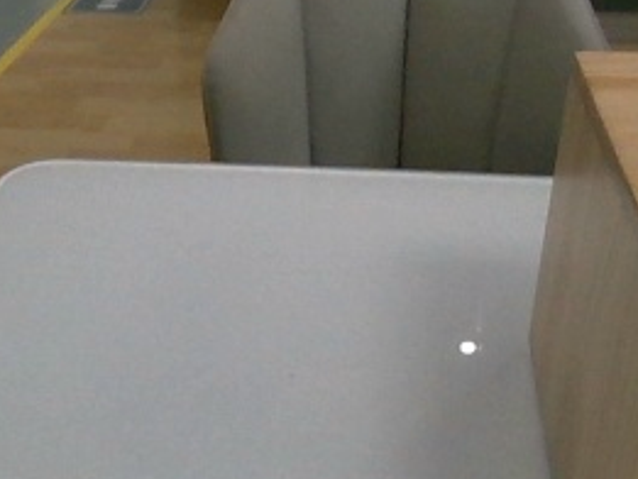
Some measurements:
(1) Could you estimate how far point (348,458) is from the camera (m)? Digits only.
Solution: 0.598
(2) Kindly provide the distance between point (583,98) and point (509,25). Answer in m. Digits only.
Solution: 0.632
(3) Is point (570,328) nearer than 0.8 metres to the camera or not? Reply YES or NO.
Solution: YES.
